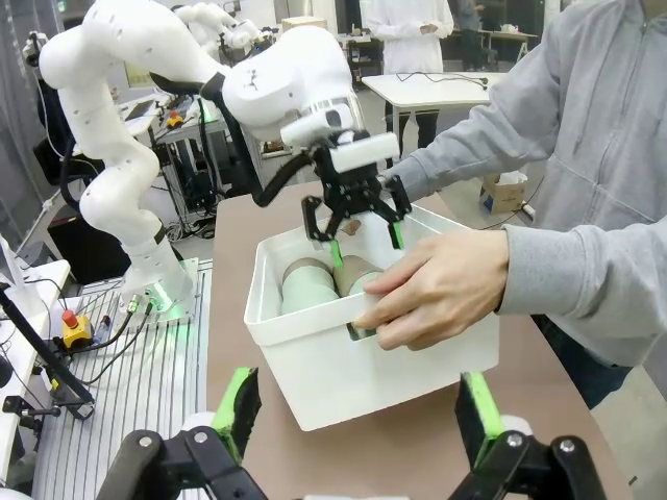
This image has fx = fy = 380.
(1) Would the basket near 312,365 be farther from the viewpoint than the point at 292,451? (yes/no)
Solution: No
